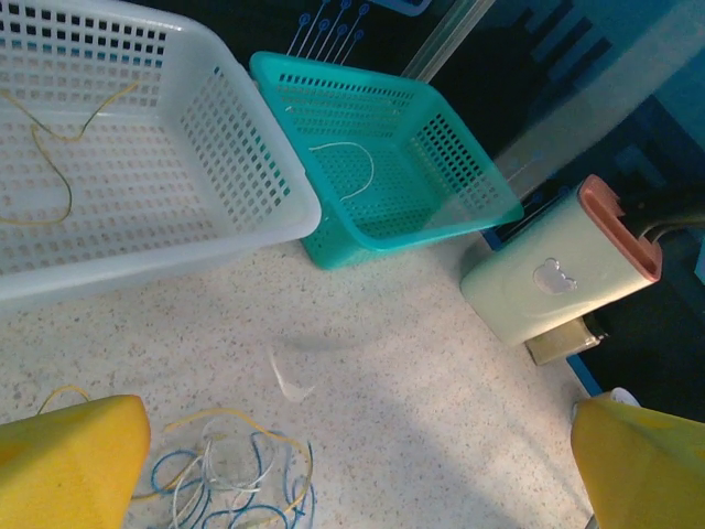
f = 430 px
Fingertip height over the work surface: 10.5 inches
